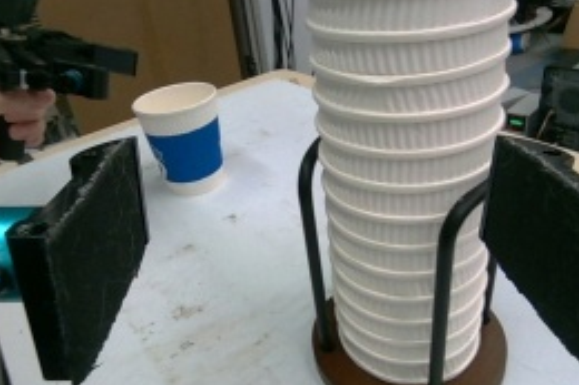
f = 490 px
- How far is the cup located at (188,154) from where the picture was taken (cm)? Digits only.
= 44.8
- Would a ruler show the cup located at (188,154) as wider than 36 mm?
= Yes
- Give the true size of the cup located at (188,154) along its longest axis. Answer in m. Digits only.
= 0.116
